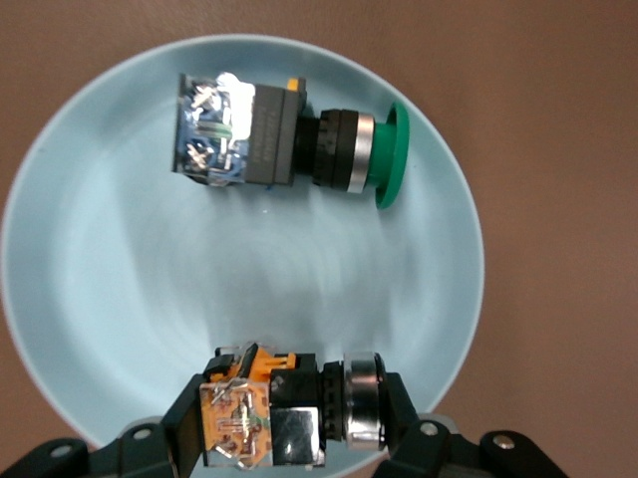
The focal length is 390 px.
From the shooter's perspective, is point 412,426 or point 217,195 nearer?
point 412,426

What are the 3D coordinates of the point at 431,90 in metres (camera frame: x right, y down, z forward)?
(0.045, -0.063, 0.158)

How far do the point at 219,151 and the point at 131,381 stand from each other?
11.5 cm

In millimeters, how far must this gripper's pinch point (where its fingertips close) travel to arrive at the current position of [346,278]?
52

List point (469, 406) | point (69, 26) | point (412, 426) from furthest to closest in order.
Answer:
point (469, 406)
point (69, 26)
point (412, 426)

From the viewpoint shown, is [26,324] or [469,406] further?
[469,406]

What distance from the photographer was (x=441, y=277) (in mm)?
167

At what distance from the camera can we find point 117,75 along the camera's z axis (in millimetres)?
132

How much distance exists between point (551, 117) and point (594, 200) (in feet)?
0.142

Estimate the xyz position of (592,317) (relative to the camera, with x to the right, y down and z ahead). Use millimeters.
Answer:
(129, 35, 183)

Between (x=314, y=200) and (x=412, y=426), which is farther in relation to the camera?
(x=314, y=200)

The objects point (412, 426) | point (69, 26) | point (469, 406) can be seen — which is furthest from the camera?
point (469, 406)

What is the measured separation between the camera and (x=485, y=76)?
159mm

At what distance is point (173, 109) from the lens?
0.150 m

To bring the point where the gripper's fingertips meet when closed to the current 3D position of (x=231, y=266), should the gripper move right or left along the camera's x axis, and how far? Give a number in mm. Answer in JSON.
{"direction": "left", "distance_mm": 29}

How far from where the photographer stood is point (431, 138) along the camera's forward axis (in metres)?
0.142

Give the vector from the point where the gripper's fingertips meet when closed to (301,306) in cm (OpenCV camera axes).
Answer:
(0.1, -3.4, 0.7)

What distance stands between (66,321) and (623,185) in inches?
9.87

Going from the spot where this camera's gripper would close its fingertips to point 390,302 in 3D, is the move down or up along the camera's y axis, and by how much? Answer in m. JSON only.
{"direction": "up", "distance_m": 0.036}

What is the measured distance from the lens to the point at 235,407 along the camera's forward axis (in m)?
0.133

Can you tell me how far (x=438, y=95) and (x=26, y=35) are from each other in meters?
0.162

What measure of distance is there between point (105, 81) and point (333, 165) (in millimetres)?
84

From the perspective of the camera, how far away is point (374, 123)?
13.2 centimetres

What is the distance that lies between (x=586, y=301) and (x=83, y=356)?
23.0cm

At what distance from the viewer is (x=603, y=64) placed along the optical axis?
16.0cm

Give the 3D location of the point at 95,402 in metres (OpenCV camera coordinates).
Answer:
(-0.097, 0.068, 0.164)

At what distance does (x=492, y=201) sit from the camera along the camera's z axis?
0.169m
